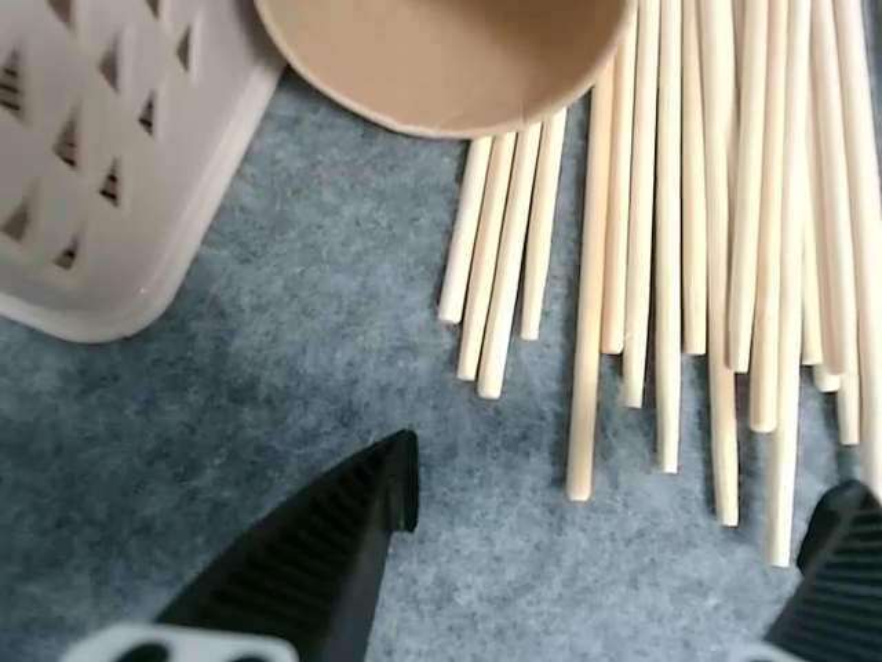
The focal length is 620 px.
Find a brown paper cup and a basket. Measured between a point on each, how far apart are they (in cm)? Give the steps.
Brown paper cup: at (427, 68), depth ≈ 15.8 cm
Basket: at (160, 123), depth ≈ 12.2 cm
Offset in the image plane ≈ 5.7 cm
Depth offset = 15.8 − 12.2 = 3.6 cm
Total distance = √(offset in the image plane² + depth offset²) = √(5.7² + 3.6²) = 6.7 cm
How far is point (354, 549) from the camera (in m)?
0.094
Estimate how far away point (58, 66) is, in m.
0.091
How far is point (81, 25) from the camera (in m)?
0.093
